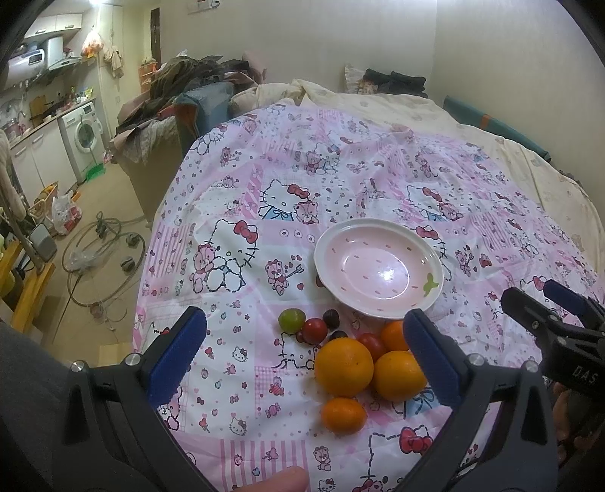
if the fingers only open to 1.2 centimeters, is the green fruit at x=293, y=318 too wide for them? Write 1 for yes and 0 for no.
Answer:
1
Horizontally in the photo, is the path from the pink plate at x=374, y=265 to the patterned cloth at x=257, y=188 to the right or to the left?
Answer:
left
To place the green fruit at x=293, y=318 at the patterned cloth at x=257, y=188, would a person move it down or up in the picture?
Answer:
up
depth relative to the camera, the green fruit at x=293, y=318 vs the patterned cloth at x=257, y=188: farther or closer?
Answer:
closer
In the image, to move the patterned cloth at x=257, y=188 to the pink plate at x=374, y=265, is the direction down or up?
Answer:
down
